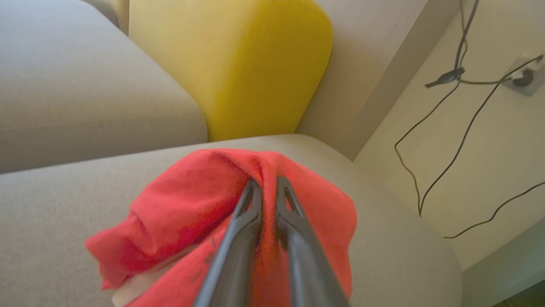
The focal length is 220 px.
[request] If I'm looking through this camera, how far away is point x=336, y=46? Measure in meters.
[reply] 0.683 m, roughly.
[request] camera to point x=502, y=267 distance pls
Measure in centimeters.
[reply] 54.7 cm, roughly.
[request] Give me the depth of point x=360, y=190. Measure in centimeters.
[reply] 47.5 cm from the camera.
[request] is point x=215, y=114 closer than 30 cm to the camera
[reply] nope
